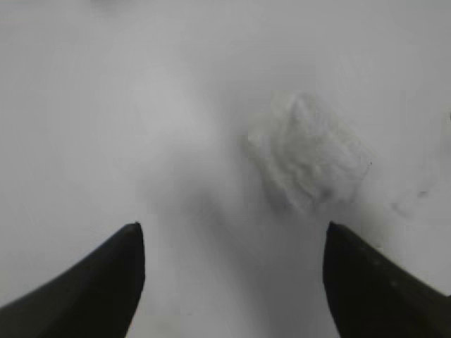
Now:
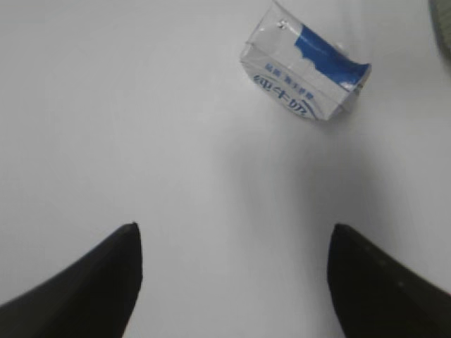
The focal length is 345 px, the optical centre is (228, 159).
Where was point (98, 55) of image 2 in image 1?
out of view
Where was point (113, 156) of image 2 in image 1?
out of view
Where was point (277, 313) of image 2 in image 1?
hidden
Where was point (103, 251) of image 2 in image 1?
on the gripper
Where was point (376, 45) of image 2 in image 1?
out of view
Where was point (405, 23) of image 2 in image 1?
out of view
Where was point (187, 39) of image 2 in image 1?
out of view
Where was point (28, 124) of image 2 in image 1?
out of view
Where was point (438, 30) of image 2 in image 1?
out of view
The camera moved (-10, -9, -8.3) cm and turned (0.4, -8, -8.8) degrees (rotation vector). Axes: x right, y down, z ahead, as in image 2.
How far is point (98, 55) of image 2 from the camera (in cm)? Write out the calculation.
Same point in image 1: out of view, so can't triangulate
Estimated depth ≈ 30.9 cm
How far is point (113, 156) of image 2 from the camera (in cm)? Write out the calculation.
Same point in image 1: out of view, so can't triangulate
Estimated depth ≈ 32.1 cm
